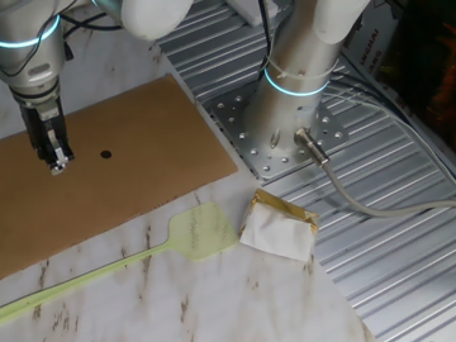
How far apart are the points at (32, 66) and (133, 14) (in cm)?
16.3
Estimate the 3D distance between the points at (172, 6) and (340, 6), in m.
0.38
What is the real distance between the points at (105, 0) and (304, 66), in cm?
49.8
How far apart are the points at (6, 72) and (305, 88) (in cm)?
58.0
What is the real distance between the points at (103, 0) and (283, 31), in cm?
46.4
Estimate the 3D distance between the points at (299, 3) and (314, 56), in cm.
10.4
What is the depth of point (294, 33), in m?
0.98
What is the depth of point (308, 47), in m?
0.98
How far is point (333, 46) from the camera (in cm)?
99.2
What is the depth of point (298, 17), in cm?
95.6
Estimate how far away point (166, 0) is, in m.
0.62
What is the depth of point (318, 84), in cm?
107.3
